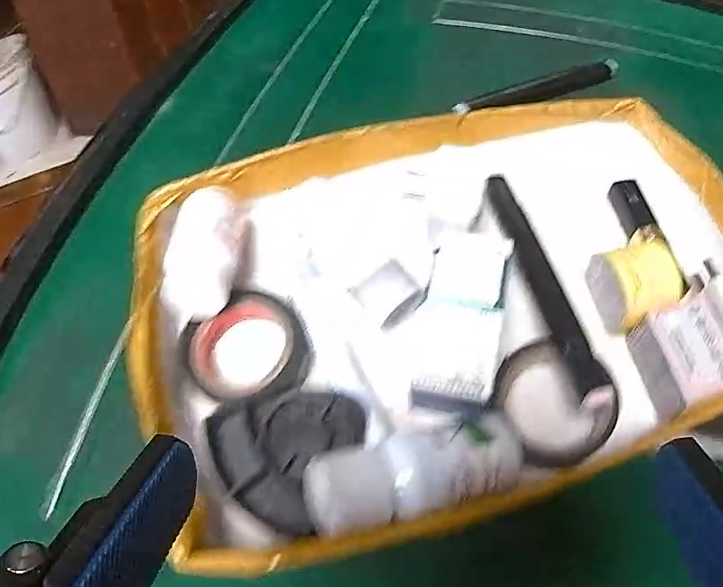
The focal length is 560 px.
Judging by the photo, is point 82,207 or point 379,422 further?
point 82,207

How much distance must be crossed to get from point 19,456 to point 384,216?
23.9 cm

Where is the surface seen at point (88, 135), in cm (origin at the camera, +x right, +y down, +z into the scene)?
(-93.8, -52.2, 166.7)

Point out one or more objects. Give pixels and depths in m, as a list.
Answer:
- yellow tape roll [646,274]: 0.228 m
- red-cored tape roll [243,346]: 0.256 m
- long black bar [540,281]: 0.246 m
- black pen [540,87]: 0.365 m
- yellow-rimmed tray [721,190]: 0.240 m

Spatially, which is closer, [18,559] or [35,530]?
[18,559]

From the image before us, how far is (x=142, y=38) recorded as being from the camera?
1325 millimetres

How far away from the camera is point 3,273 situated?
323 millimetres

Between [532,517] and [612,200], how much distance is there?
0.577ft

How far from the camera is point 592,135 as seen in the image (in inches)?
11.79

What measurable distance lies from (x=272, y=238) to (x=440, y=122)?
109 mm

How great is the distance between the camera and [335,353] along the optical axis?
252mm

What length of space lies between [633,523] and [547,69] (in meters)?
0.340

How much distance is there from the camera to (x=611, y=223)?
0.930ft

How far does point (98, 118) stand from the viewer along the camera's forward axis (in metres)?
1.595

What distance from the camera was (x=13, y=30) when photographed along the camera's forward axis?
1.520 metres

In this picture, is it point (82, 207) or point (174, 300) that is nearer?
point (174, 300)

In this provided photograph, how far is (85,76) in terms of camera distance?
144.5cm

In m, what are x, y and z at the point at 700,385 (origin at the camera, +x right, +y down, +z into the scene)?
(0.145, 0.041, 0.204)
